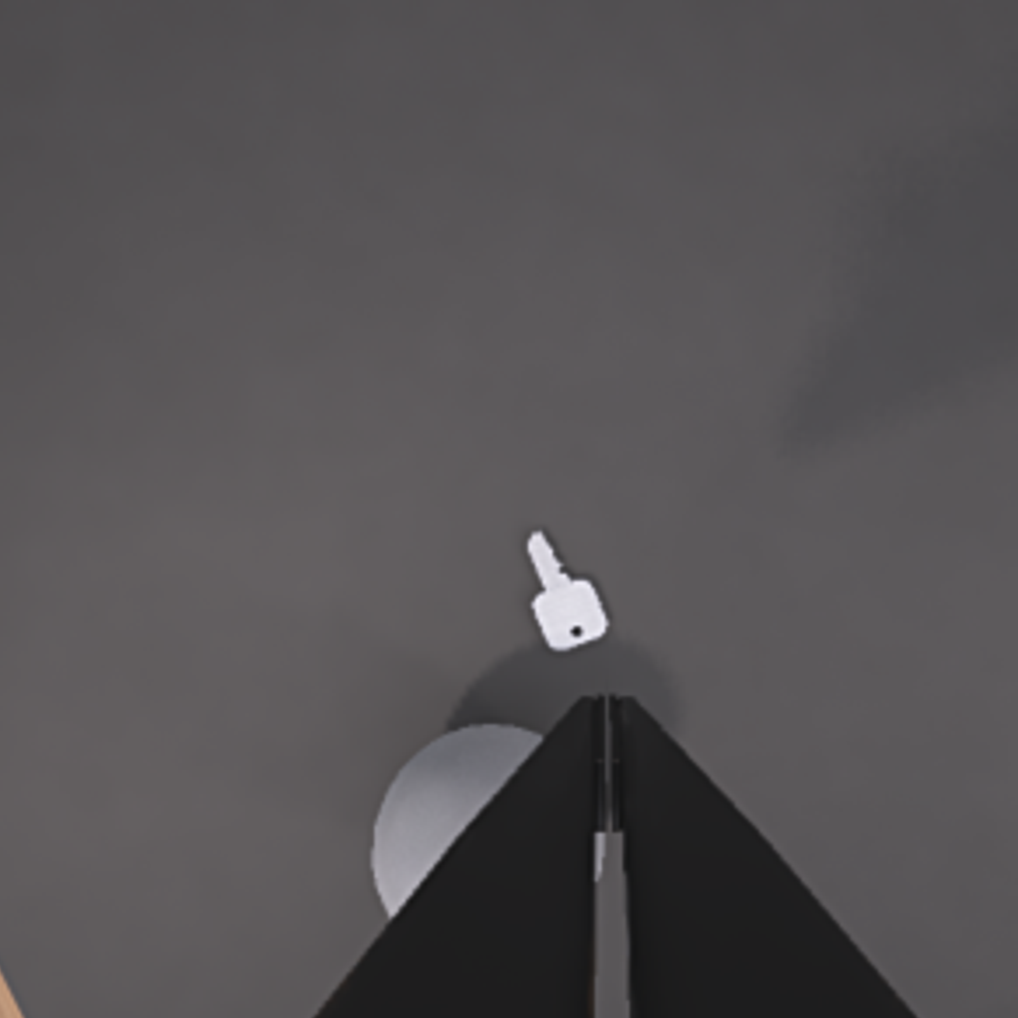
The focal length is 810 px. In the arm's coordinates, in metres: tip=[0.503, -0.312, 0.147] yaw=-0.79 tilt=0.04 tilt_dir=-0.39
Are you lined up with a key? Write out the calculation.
Key: at (564, 599)
Where the gripper would land: (594, 588)
Error right in the picture ≈ -0.009 m
Error up in the picture ≈ -0.002 m
Picture right, in the arm's axes = (cos(yaw), sin(yaw)) = (cos(-0.79), sin(-0.79)) = (0.704, -0.710)
Picture up, in the arm's axes = (-sin(yaw), cos(yaw)) = (0.710, 0.704)
Move = error right * picture right + error up * picture up = -0.009 * (0.704, -0.710) + (-0.002) * (0.710, 0.704) = (-0.008, 0.005) m
Goal = tip + move = (0.503, -0.312) + (-0.008, 0.005) = (0.495, -0.307) m
Length of the move = sqrt((-0.008)^2 + 0.005^2) = 0.009 m
Lined up (within 0.02 m)? 0.009 < 0.02, so yes
